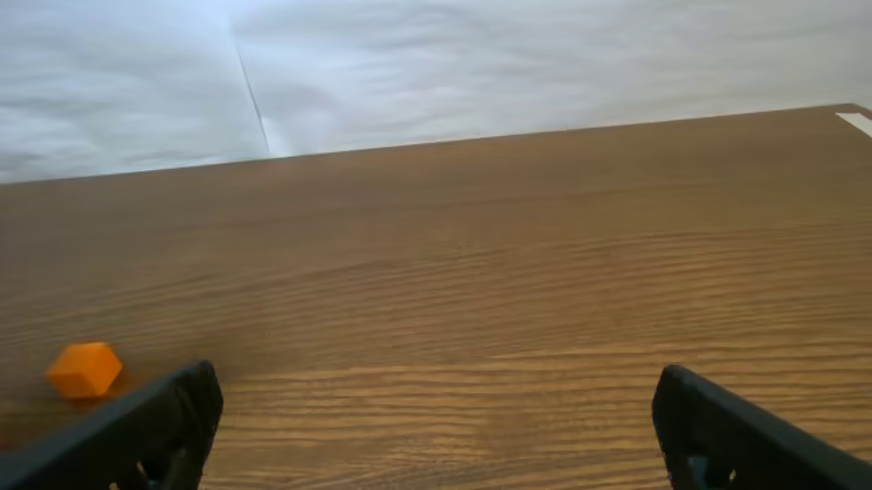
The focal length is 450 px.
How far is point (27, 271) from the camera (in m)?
0.451
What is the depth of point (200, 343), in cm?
34.6
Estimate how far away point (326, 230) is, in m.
0.464
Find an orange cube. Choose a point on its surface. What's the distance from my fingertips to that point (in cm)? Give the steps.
Where the fingertips would meet: at (435, 386), depth ≈ 9.9 cm
Orange cube: at (85, 369), depth ≈ 29.8 cm
Ahead = object depth − fingertip depth = 29.8 − 9.9 = 19.9 cm
Right of the fingertips ≈ -23.5 cm
Down from the fingertips ≈ 5.0 cm
Straight-line distance = √(ahead² + right² + down²) = √(19.9² + (-23.5)² + 5.0²) = 31.2 cm
